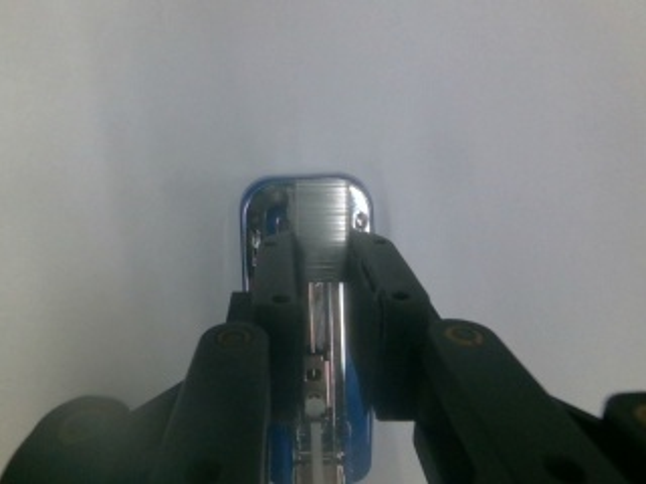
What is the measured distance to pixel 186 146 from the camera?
0.193 meters

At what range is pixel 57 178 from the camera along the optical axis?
0.189 metres

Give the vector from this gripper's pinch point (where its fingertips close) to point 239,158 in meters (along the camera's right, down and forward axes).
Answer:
(-0.036, -0.044, 0.082)

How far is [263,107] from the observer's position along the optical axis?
19.5cm

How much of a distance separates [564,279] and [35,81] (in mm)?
255

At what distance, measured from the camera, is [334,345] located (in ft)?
0.538

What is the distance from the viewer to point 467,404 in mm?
58

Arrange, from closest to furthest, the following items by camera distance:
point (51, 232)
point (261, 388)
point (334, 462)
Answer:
point (261, 388)
point (334, 462)
point (51, 232)

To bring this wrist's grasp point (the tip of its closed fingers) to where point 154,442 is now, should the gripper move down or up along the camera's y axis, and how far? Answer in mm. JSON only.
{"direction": "down", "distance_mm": 20}

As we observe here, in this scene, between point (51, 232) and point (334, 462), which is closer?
point (334, 462)

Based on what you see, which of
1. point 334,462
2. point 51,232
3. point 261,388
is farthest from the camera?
point 51,232

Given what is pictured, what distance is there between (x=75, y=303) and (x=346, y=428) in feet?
0.430

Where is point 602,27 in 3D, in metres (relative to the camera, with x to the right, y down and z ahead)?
(0.122, -0.095, 0.205)

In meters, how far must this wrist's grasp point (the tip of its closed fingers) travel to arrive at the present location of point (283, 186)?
0.076

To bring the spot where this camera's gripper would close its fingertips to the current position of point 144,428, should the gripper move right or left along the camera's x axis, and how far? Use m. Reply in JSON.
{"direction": "left", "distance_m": 0.022}

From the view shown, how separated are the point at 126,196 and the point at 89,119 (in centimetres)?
3.9

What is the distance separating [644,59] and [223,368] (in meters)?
0.233

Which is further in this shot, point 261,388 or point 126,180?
point 126,180

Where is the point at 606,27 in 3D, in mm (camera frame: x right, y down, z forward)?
(124, -95, 205)

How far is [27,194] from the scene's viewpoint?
0.188 metres

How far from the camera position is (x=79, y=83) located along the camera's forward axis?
189 mm

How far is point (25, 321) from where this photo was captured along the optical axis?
0.620 ft

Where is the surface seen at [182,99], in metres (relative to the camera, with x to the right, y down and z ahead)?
(-0.063, -0.064, 0.192)

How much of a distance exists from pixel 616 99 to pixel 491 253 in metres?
0.087

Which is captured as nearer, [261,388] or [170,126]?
[261,388]

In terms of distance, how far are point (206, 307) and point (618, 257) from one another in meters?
0.185

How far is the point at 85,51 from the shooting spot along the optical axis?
0.189 meters
